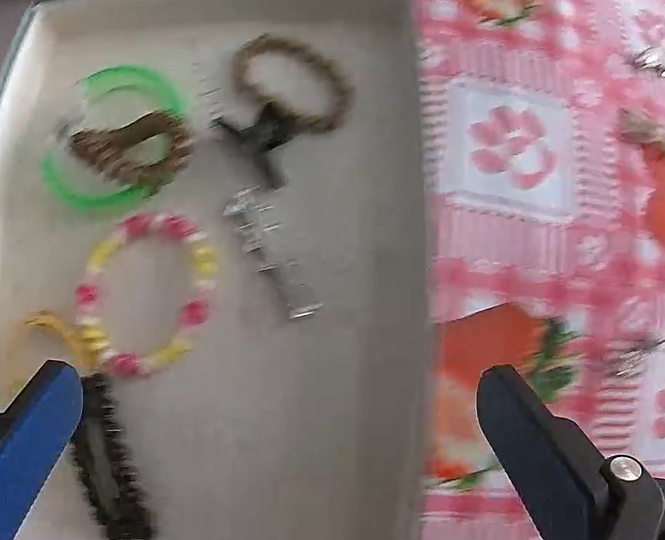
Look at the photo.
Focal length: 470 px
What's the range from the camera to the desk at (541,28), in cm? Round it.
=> ~24 cm
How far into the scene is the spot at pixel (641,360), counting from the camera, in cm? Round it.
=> ~21 cm
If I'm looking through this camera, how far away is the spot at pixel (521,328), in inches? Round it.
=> ~8 in
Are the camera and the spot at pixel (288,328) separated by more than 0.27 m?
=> no
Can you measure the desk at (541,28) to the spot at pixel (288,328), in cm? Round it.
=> ~23 cm
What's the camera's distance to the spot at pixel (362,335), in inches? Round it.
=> ~8 in
